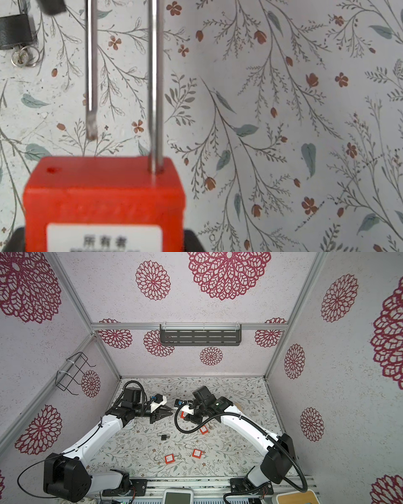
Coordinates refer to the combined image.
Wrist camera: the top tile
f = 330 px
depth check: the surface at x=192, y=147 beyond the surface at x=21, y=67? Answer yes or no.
Yes

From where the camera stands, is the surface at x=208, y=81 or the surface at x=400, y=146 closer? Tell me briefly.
The nearer one is the surface at x=208, y=81.

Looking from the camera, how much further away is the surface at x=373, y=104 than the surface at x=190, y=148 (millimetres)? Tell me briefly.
Looks like 108mm.

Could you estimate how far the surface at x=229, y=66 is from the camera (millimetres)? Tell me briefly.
Looks like 377mm.

